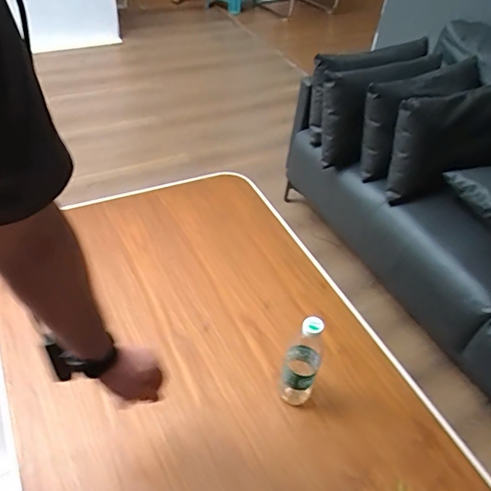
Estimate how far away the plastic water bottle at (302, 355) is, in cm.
84.4
